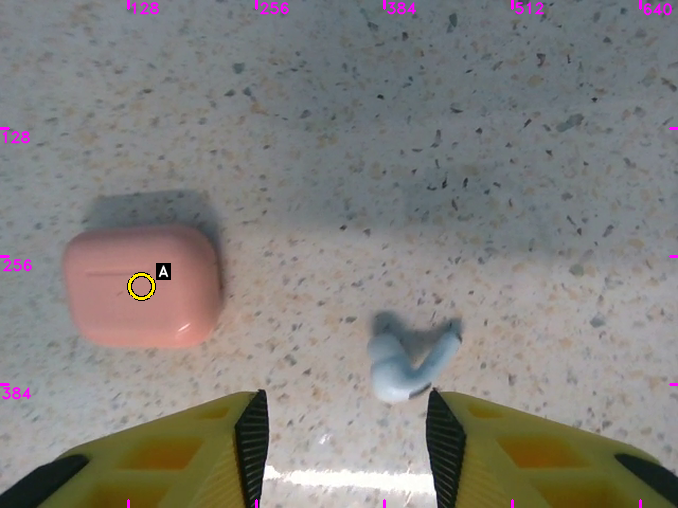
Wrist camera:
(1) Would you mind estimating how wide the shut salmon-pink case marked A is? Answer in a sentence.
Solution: The width across the shut salmon-pink case marked A works out to 5.7 cm.
